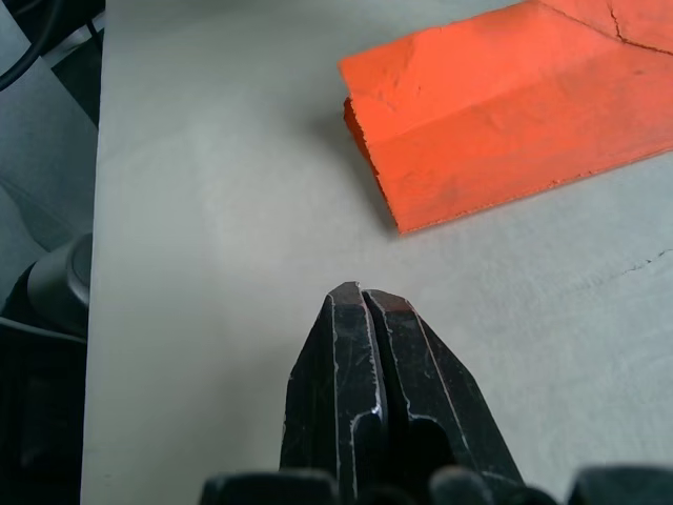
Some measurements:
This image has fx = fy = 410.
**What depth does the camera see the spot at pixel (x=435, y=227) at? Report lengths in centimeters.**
about 13.3 cm

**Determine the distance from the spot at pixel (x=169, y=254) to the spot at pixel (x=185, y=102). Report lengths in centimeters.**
about 9.1 cm

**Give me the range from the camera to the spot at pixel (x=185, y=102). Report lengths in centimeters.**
about 20.4 cm

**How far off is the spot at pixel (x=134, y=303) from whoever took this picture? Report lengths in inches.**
about 5.7 in

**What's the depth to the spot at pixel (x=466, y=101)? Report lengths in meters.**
about 0.152 m

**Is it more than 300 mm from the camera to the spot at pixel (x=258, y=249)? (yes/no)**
no

